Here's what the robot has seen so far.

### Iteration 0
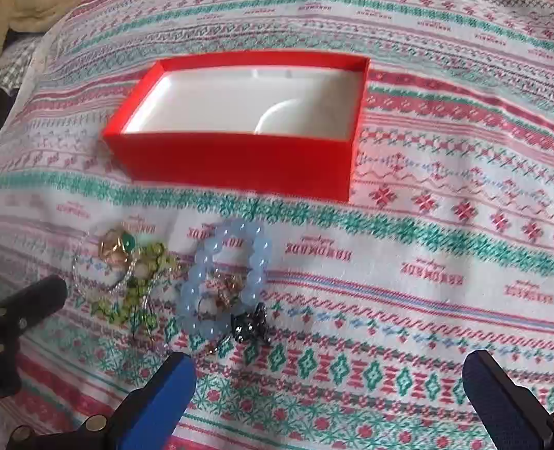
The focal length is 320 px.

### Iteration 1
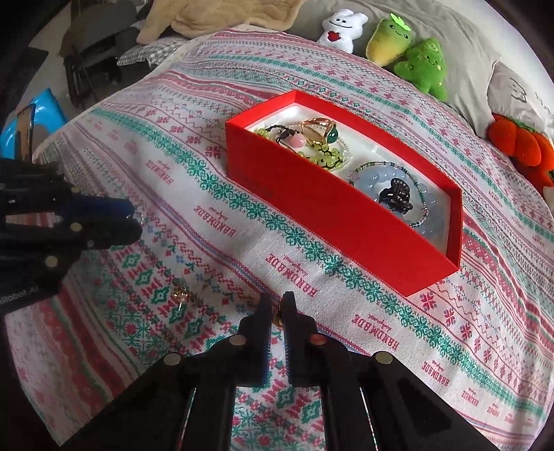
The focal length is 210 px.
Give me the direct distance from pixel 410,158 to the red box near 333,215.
9.5 cm

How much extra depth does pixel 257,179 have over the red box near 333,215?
2.1 cm

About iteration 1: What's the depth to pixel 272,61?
30.1 cm

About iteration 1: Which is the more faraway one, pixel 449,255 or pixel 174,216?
Pixel 174,216

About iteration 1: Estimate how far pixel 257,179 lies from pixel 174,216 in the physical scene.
6.7 cm

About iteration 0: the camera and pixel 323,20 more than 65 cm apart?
No

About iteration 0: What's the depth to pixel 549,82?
23.0 cm

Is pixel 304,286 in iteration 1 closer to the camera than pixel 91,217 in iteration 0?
Yes

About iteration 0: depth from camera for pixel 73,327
18.4 cm

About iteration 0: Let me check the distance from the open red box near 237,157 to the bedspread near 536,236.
20.5 cm

